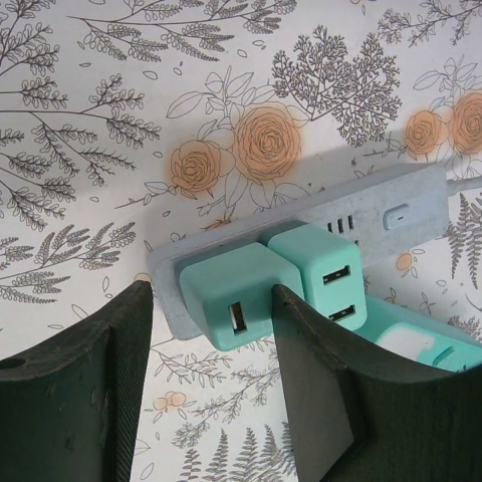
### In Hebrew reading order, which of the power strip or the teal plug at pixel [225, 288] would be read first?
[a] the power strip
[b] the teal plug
a

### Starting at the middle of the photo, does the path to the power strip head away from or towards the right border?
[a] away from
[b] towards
b

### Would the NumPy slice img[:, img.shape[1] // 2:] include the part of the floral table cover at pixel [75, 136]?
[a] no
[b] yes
a

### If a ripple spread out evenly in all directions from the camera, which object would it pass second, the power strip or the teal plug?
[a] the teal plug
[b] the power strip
b

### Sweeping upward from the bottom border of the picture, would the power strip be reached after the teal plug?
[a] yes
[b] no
a

